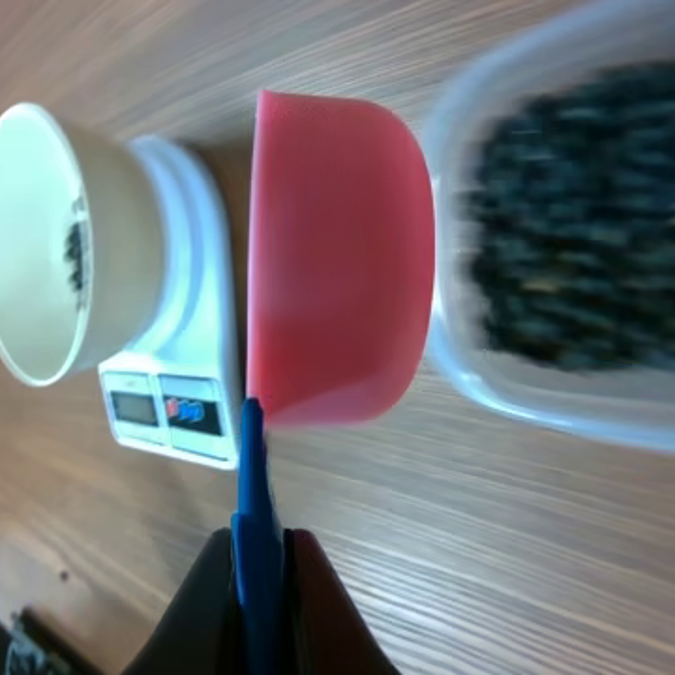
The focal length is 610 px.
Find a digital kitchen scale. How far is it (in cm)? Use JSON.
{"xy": [169, 377], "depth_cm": 41.2}
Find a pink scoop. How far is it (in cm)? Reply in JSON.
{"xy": [340, 272], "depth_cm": 11.4}
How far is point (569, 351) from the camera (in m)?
0.196
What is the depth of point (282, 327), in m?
0.114
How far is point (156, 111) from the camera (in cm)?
42.6
